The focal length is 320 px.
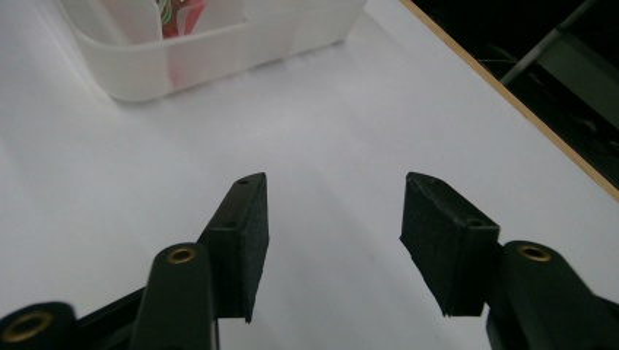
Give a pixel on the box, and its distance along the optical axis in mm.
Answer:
(221, 50), 205 mm

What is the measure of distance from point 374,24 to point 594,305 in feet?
1.102

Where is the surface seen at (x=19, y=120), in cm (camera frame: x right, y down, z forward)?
(-16.2, -3.0, 17.6)

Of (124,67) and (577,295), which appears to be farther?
(124,67)

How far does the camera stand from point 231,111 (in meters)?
0.220

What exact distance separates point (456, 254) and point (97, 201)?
173 mm

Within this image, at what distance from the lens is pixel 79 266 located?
149 mm

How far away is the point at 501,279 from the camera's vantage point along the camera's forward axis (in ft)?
0.217

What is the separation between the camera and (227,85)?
0.758 feet

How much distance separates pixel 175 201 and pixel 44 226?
0.197 ft

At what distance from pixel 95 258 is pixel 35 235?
30 mm

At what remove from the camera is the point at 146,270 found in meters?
0.156

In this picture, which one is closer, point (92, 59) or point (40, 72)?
point (92, 59)

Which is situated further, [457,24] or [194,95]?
[457,24]

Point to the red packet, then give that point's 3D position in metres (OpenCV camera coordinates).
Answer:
[180,19], at (-0.088, -0.106, 0.215)

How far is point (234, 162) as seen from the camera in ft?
0.658

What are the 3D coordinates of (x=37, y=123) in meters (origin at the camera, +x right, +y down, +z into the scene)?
(-0.154, -0.029, 0.178)

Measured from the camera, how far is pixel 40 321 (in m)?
0.055

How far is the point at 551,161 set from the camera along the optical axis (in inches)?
11.96
